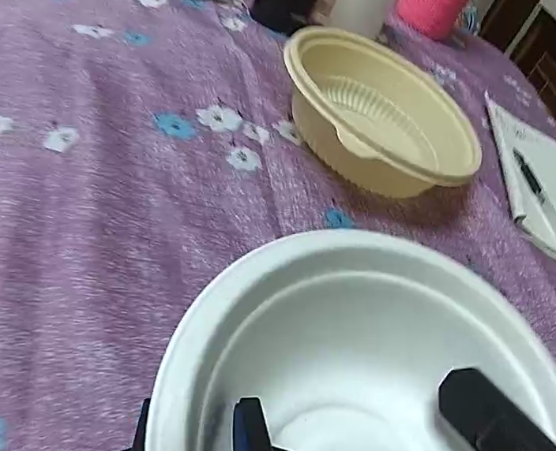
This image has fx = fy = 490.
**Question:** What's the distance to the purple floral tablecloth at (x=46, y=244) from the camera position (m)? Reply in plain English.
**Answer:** Looking through the camera, the purple floral tablecloth at (x=46, y=244) is about 0.190m away.

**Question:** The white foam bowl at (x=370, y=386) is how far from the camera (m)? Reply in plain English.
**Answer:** Looking through the camera, the white foam bowl at (x=370, y=386) is about 0.156m away.

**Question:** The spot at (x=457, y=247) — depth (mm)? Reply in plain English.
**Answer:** The spot at (x=457, y=247) appears at a camera distance of 309mm.

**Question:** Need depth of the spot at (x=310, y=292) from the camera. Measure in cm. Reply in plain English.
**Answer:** The spot at (x=310, y=292) sits 14.3cm from the camera.

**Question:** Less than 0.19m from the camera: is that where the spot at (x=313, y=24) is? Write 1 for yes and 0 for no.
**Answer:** 0

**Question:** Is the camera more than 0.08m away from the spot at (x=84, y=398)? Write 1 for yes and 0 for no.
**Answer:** 1

